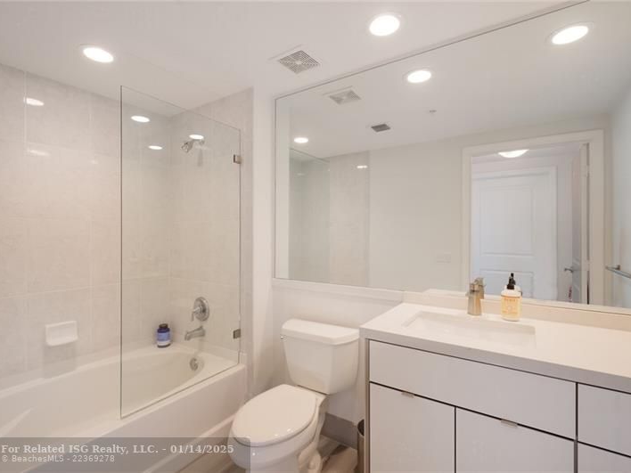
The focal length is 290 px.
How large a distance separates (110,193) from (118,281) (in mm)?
643

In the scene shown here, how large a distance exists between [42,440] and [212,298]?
114 centimetres

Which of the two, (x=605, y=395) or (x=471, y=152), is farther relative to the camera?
(x=471, y=152)

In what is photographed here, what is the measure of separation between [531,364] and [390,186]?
45.5 inches

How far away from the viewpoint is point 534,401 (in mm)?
932

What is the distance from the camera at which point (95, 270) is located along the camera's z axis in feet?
6.51

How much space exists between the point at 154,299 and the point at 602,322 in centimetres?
250

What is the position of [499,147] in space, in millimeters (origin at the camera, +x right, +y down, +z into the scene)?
(909, -441, 1469)

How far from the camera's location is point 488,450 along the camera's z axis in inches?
39.1

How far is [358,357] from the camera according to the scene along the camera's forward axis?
173cm

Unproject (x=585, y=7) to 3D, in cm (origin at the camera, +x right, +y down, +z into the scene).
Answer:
(113, -96, 125)

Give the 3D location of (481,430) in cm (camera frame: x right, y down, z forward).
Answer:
(56, 66, 100)

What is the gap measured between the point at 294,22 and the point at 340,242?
1.25 metres

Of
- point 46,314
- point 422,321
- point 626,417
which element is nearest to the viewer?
point 626,417

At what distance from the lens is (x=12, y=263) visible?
5.39 ft

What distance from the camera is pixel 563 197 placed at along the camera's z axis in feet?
4.36

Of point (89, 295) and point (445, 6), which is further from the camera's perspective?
point (89, 295)

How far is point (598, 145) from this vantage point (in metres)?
1.28

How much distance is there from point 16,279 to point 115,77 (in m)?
1.35

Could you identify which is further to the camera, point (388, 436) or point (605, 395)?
point (388, 436)

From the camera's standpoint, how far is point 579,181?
1.31 metres

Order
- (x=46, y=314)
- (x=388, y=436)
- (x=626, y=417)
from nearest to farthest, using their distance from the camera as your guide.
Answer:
(x=626, y=417) < (x=388, y=436) < (x=46, y=314)

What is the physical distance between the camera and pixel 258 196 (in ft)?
6.61
